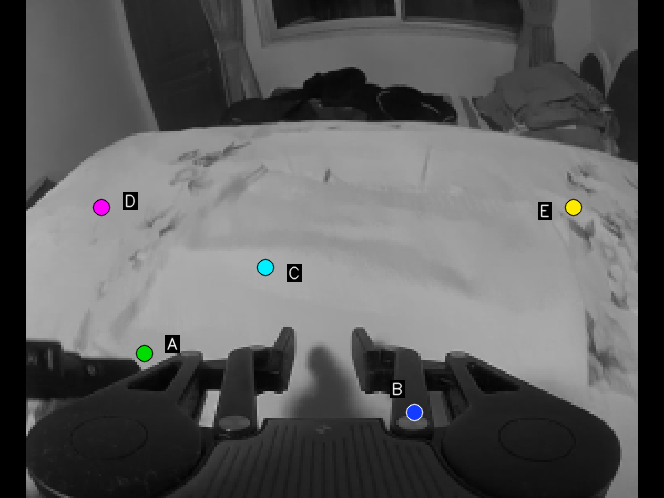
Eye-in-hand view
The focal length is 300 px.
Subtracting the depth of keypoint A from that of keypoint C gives 5.9 centimeters.
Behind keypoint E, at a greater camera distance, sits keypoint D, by 13.5 centimeters.
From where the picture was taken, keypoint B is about 6.0 centimeters away.
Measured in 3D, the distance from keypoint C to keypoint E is 36.4 centimeters.
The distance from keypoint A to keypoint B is 22.9 centimeters.
